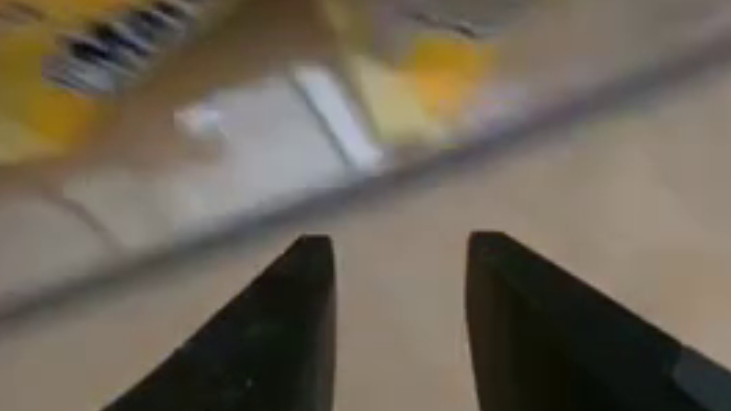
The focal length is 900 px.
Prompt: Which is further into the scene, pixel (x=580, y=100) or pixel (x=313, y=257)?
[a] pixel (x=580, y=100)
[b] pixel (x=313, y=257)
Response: a

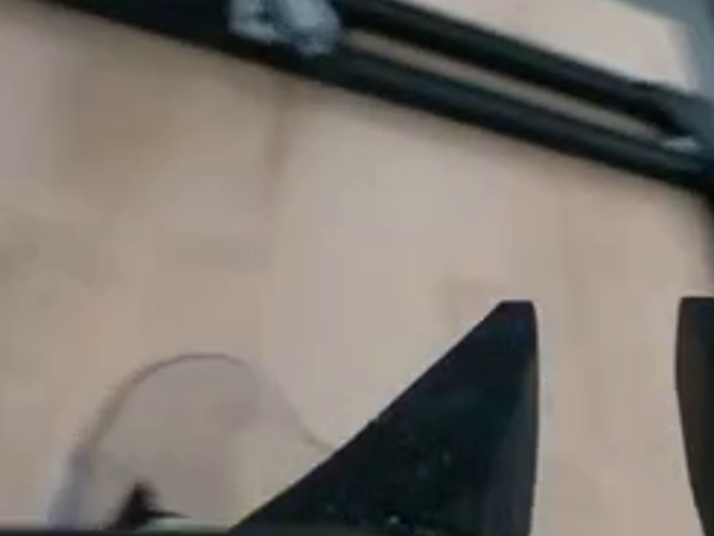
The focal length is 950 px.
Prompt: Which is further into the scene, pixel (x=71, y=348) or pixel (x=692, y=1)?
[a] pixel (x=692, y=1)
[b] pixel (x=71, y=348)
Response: a

